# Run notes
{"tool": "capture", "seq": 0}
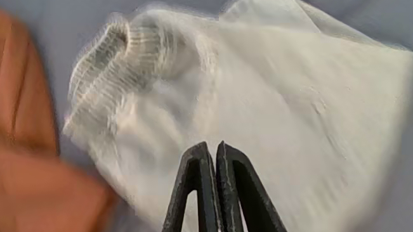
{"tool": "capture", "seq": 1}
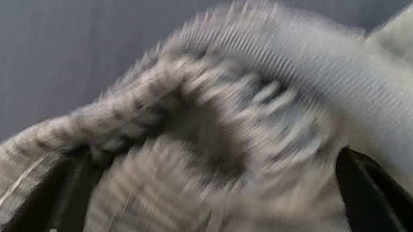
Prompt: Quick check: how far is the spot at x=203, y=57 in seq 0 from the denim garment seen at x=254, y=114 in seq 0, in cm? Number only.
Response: 7.0

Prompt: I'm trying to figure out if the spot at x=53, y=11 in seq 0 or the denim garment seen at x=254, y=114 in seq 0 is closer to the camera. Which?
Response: denim garment seen at x=254, y=114 in seq 0

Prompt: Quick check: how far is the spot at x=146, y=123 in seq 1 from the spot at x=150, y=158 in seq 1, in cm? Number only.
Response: 1.1

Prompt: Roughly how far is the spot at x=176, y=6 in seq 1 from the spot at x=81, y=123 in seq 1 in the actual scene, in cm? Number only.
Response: 12.0

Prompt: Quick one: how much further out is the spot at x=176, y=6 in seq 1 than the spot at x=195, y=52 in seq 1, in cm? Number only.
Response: 10.2

